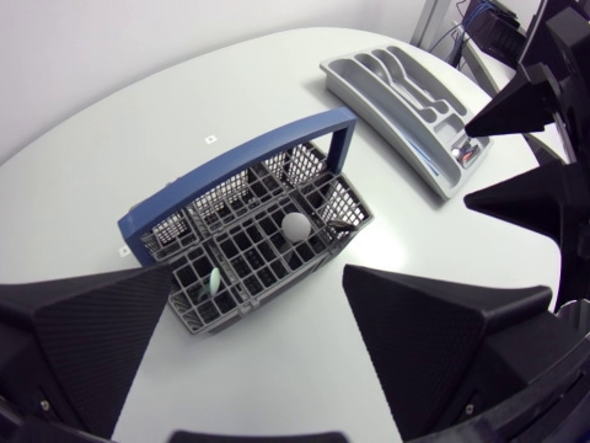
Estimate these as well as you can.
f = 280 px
1. which is nearer, pixel (124, 308) or pixel (359, 129)
pixel (124, 308)
2. Does pixel (462, 25) lie farther from the camera than pixel (284, 375)? (yes/no)
yes
3. From the camera, how far is pixel (186, 31), in centimeters? Roughly is fine. Digits only.
49
4. the depth at pixel (208, 102), in centimeters? Roughly is fine. Digits only.
49
5. What's the distance between pixel (284, 375) and pixel (186, 31), in centimeters? Roughly is fine. Digits only.
69
6. How far off is pixel (377, 84) from whoever took this picture, in centimeters? Roughly is fine. Digits only.
51
7. If I drew a straight line from pixel (359, 129) to pixel (124, 308), how long would it be, in centimeters? Roughly is fine. Digits only.
51
